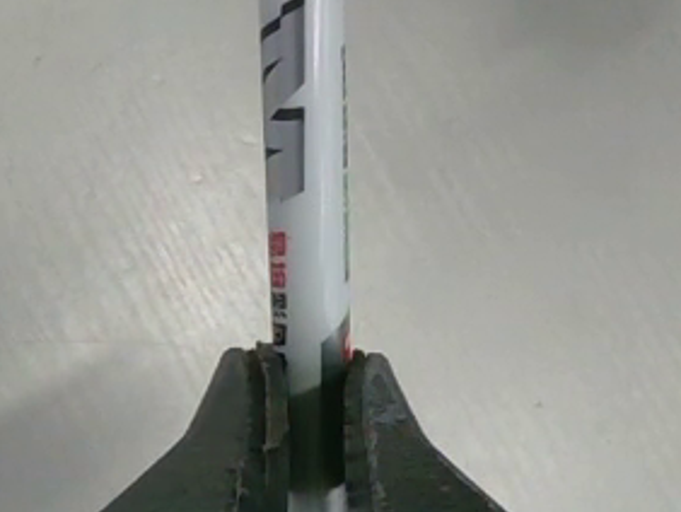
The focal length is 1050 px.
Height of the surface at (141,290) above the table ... 0.0 cm
